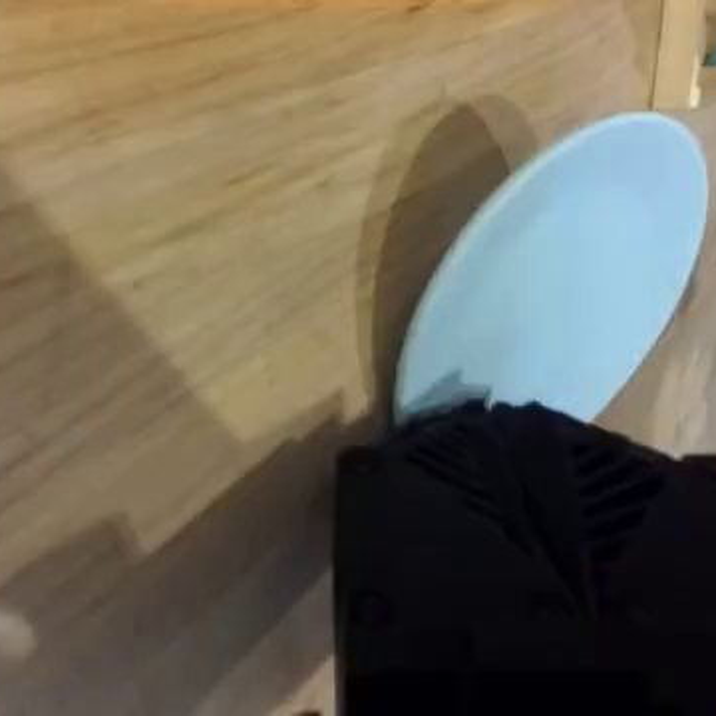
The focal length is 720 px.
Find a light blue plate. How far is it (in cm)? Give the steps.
Location: (551, 297)
Endpoints: (486, 398), (666, 118)
Size in pixels = sqrt((666 - 486)^2 + (398 - 118)^2) = 333 px
Actual size ≈ 8.2 cm
Depth = focal length * actual size / size in pixels = 720 * 8.2 / 333 = 17.7 cm
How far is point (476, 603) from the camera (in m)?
0.129
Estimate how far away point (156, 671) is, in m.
0.139
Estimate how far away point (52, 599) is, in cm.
11.7
